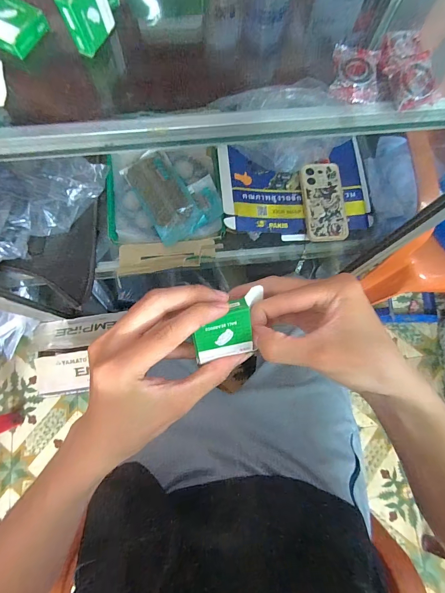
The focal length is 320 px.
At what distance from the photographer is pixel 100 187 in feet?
2.125

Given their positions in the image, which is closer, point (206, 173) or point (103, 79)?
point (103, 79)

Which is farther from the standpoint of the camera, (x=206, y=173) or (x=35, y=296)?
(x=35, y=296)

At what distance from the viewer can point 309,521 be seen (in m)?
0.415

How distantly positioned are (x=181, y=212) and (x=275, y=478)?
0.487 metres

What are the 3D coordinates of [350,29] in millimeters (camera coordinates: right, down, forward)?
(150, -313, 371)

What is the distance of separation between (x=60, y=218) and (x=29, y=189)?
0.073 m

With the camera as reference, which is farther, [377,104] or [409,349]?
[409,349]

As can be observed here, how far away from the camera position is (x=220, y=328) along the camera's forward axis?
237mm

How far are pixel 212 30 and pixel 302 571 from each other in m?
0.744

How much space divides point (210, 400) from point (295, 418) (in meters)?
0.140

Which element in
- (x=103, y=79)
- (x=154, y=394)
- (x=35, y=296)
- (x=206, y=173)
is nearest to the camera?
(x=154, y=394)

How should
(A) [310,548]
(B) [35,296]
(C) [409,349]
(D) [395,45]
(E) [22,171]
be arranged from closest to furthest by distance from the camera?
1. (D) [395,45]
2. (A) [310,548]
3. (E) [22,171]
4. (B) [35,296]
5. (C) [409,349]

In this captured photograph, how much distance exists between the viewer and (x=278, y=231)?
0.620 m

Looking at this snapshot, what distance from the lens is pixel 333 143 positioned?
0.639m

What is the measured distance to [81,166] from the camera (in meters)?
0.598

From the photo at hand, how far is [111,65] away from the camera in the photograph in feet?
1.081

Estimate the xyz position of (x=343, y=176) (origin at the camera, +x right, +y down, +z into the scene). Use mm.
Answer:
(247, -244, 643)

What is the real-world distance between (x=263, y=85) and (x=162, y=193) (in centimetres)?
27.2

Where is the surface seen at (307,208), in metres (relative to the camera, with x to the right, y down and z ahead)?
(0.167, -0.171, 0.618)

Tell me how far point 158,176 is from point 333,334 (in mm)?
528

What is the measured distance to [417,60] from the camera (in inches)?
11.22

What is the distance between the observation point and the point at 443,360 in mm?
1008
